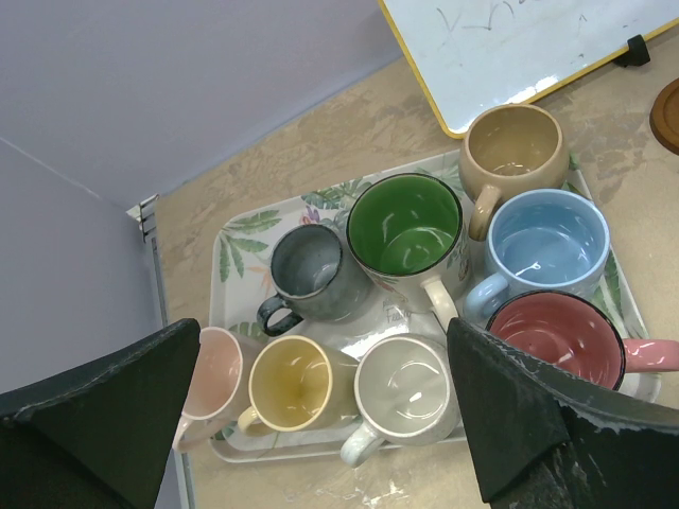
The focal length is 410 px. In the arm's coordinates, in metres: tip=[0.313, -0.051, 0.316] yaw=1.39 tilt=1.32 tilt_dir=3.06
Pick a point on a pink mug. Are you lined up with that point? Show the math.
Pink mug: pixel (555, 326)
Spot straight below the gripper: (444, 413)
Offset right in the picture: about 0.104 m
Offset up in the picture: about 0.053 m
Picture right, in the arm's axes = (cos(yaw), sin(yaw)) = (cos(1.39), sin(1.39)) = (0.180, 0.984)
Picture up, in the arm's axes = (-sin(yaw), cos(yaw)) = (-0.984, 0.180)
Move = offset right * picture right + offset up * picture up = 0.104 * (0.180, 0.984) + 0.053 * (-0.984, 0.180) = (-0.033, 0.112) m
Target = tip + move = (0.313, -0.051) + (-0.033, 0.112) = (0.280, 0.061) m
Length of the move = sqrt((-0.033)^2 + 0.112^2) = 0.117 m
Lined up (within 0.02 m)? 0.117 >= 0.02, so no
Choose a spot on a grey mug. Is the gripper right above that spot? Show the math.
Grey mug: pixel (321, 297)
Spot straight below the gripper: (444, 413)
Offset right in the picture: about -0.089 m
Offset up in the picture: about 0.100 m
Picture right, in the arm's axes = (cos(yaw), sin(yaw)) = (cos(1.39), sin(1.39)) = (0.180, 0.984)
Picture up, in the arm's axes = (-sin(yaw), cos(yaw)) = (-0.984, 0.180)
Move = offset right * picture right + offset up * picture up = -0.089 * (0.180, 0.984) + 0.100 * (-0.984, 0.180) = (-0.114, -0.070) m
Target = tip + move = (0.313, -0.051) + (-0.114, -0.070) = (0.199, -0.121) m
Length of the move = sqrt((-0.114)^2 + (-0.070)^2) = 0.134 m
Lined up (within 0.02 m)? 0.134 >= 0.02, so no
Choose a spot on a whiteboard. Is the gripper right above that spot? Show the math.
Whiteboard: pixel (480, 55)
Spot straight below the gripper: (444, 413)
Offset right in the picture: about 0.095 m
Offset up in the picture: about 0.369 m
Picture right, in the arm's axes = (cos(yaw), sin(yaw)) = (cos(1.39), sin(1.39)) = (0.180, 0.984)
Picture up, in the arm's axes = (-sin(yaw), cos(yaw)) = (-0.984, 0.180)
Move = offset right * picture right + offset up * picture up = 0.095 * (0.180, 0.984) + 0.369 * (-0.984, 0.180) = (-0.346, 0.160) m
Target = tip + move = (0.313, -0.051) + (-0.346, 0.160) = (-0.033, 0.109) m
Length of the move = sqrt((-0.346)^2 + 0.160^2) = 0.381 m
Lined up (within 0.02 m)? 0.381 >= 0.02, so no
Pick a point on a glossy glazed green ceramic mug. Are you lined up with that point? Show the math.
Glossy glazed green ceramic mug: pixel (406, 232)
Spot straight below the gripper: (444, 413)
Offset right in the picture: about -0.012 m
Offset up in the picture: about 0.179 m
Picture right, in the arm's axes = (cos(yaw), sin(yaw)) = (cos(1.39), sin(1.39)) = (0.180, 0.984)
Picture up, in the arm's axes = (-sin(yaw), cos(yaw)) = (-0.984, 0.180)
Move = offset right * picture right + offset up * picture up = -0.012 * (0.180, 0.984) + 0.179 * (-0.984, 0.180) = (-0.178, 0.020) m
Target = tip + move = (0.313, -0.051) + (-0.178, 0.020) = (0.135, -0.031) m
Length of the move = sqrt((-0.178)^2 + 0.020^2) = 0.179 m
Lined up (within 0.02 m)? 0.179 >= 0.02, so no
